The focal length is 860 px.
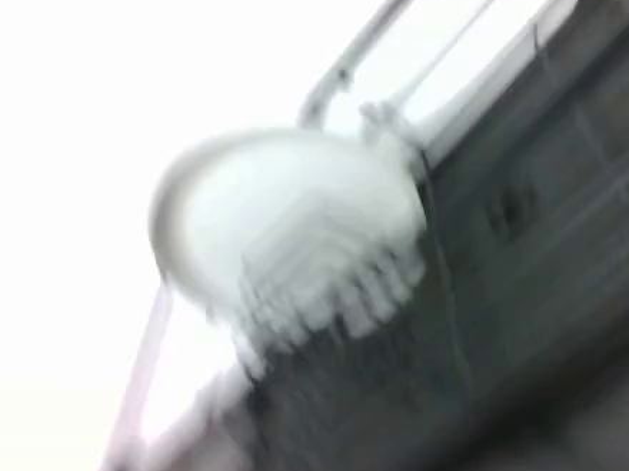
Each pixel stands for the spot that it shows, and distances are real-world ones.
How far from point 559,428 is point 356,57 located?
0.38 metres

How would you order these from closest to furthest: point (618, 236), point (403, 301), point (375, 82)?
point (618, 236) → point (403, 301) → point (375, 82)

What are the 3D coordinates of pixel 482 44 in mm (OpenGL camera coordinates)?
(135, 153, -695)

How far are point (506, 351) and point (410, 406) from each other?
2.75 inches

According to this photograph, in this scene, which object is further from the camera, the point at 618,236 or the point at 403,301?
the point at 403,301

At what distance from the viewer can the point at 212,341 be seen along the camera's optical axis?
0.78 meters

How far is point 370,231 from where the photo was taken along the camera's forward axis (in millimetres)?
629

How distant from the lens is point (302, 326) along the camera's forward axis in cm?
65.0

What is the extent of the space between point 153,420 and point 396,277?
12.29 inches

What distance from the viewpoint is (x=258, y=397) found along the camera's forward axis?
0.65 meters

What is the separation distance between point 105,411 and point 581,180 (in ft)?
1.89

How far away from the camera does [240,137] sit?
59.9 cm

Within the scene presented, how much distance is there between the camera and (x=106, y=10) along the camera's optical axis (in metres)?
0.66

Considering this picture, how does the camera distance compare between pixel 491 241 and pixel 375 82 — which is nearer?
pixel 491 241

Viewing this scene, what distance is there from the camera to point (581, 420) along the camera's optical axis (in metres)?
0.41

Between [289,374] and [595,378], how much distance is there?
269mm

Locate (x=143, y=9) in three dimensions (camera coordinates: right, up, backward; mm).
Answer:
(-127, 169, -657)

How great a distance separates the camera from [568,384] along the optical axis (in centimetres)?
42.4

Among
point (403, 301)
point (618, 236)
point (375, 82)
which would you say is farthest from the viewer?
point (375, 82)

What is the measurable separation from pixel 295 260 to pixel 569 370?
25.7cm

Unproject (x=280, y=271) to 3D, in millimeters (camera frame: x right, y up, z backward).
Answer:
(-25, -27, -640)

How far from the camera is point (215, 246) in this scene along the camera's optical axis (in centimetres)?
63.5

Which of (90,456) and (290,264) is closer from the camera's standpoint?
(290,264)
